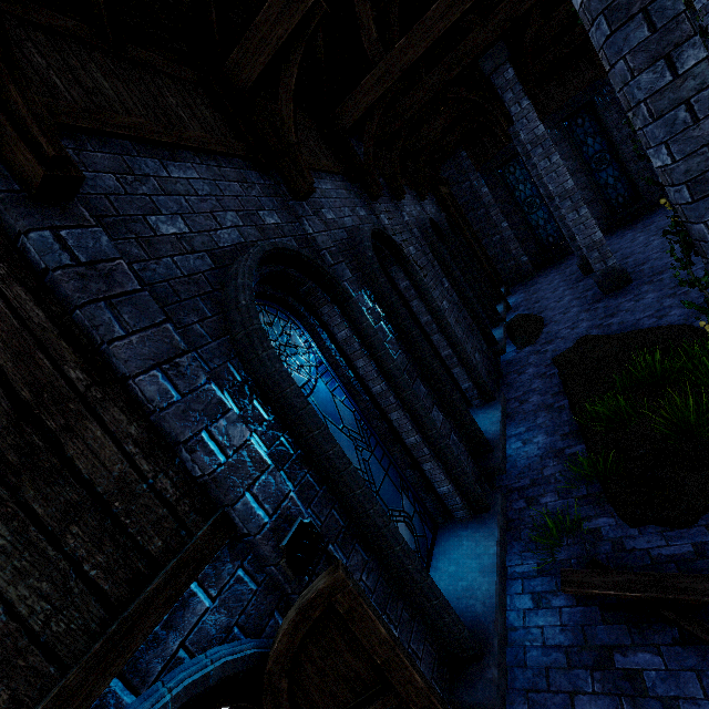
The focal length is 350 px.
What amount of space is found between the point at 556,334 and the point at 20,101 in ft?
35.7

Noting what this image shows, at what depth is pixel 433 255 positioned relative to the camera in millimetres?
9641

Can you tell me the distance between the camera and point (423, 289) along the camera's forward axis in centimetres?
683

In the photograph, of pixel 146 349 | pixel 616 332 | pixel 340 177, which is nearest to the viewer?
pixel 146 349

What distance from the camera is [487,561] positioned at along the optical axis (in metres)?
3.93

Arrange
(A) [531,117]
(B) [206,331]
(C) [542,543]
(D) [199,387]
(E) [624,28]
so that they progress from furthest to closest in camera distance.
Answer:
(A) [531,117]
(C) [542,543]
(E) [624,28]
(B) [206,331]
(D) [199,387]

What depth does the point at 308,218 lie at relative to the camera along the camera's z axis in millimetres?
4664

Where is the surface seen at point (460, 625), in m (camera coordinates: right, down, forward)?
(0.91, 2.32, 3.04)

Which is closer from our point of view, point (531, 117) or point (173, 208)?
point (173, 208)

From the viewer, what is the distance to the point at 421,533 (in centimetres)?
436

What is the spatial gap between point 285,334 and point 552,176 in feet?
31.6

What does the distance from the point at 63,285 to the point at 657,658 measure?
5137 mm

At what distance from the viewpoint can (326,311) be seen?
13.8 ft

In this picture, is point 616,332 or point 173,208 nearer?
point 173,208

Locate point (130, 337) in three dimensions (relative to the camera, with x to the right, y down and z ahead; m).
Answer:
(-1.35, -0.10, 2.13)

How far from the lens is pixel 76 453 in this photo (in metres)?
1.81

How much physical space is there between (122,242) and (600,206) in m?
19.5

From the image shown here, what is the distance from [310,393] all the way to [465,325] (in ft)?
20.6

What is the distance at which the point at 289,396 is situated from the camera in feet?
8.99

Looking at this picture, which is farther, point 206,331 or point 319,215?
point 319,215

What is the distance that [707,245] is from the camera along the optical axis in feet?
10.7

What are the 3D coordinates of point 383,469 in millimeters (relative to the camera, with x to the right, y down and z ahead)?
(360, 1405, 4344)

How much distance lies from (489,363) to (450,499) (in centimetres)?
540
